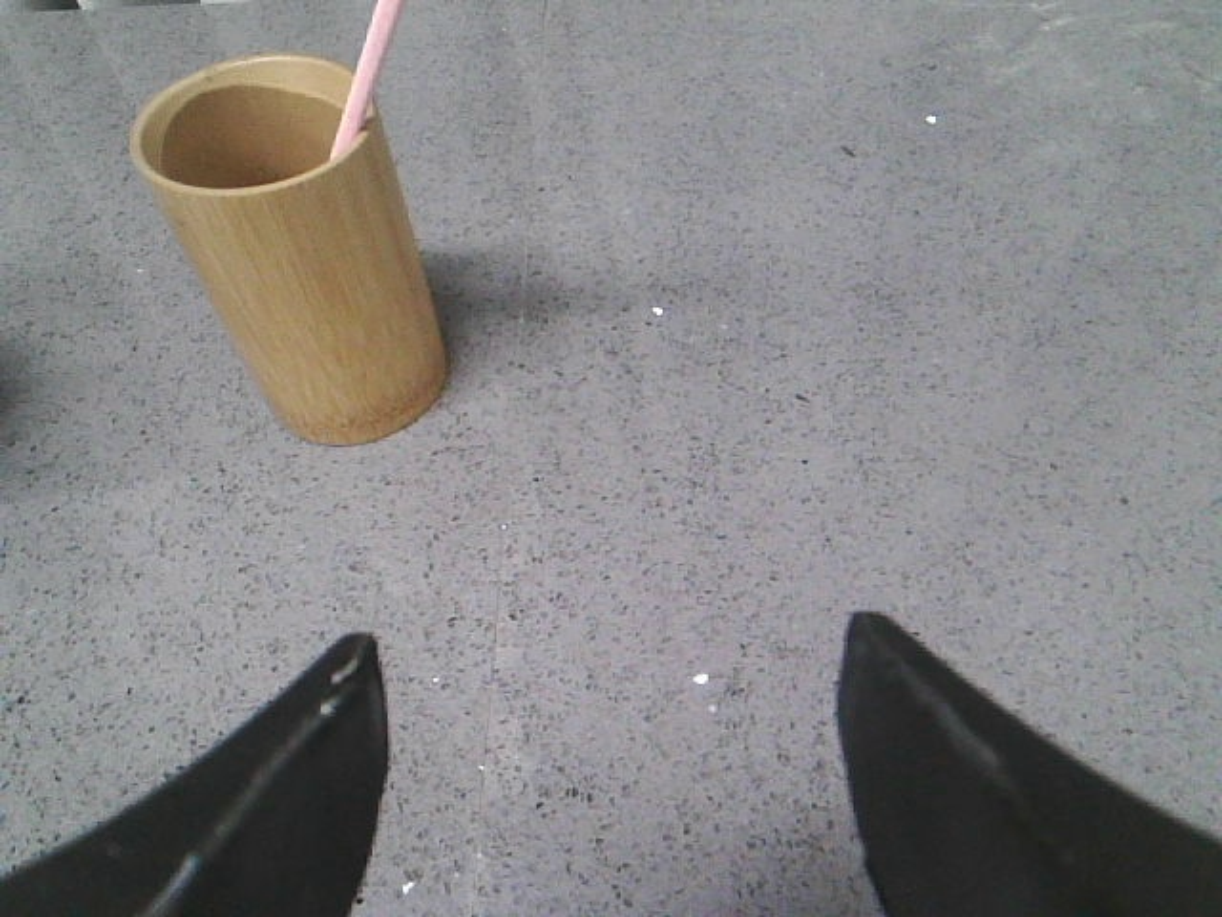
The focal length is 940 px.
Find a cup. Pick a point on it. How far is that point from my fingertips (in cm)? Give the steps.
Where the fingertips would meet: pixel (628, 694), depth ≈ 11.7 cm
Cup: pixel (298, 243), depth ≈ 30.4 cm
Ahead = object depth - fingertip depth = 30.4 - 11.7 = 18.7 cm
Right of the fingertips ≈ -10.1 cm
Down from the fingertips ≈ -9.4 cm
Straight-line distance = sqrt(ahead^2 + right^2 + down^2) = sqrt(18.7^2 + (-10.1)^2 + (-9.4)^2) = 23.2 cm
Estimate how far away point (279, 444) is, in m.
0.394
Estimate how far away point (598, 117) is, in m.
0.531
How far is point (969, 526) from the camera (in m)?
0.353
